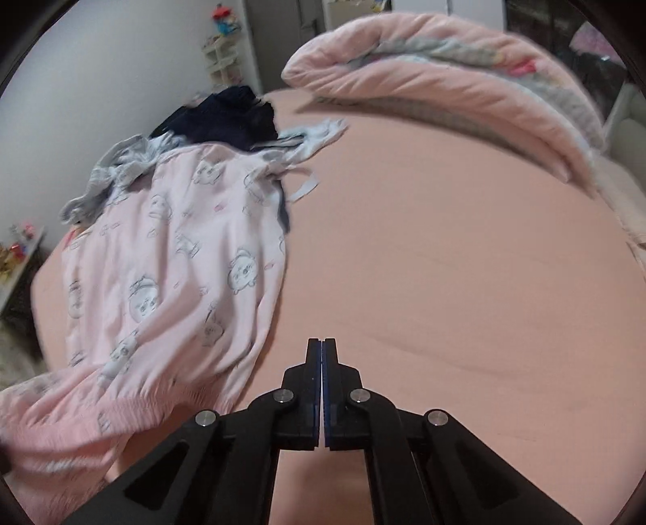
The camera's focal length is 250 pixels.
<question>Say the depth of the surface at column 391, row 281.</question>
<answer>About 238 millimetres.</answer>
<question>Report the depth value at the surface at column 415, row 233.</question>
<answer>About 273 millimetres.</answer>
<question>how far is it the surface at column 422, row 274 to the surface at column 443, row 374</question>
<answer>About 100 millimetres.</answer>
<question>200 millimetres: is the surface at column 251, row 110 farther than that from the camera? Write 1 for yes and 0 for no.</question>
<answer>1</answer>
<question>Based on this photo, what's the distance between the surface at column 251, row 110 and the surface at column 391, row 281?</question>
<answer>About 289 millimetres.</answer>
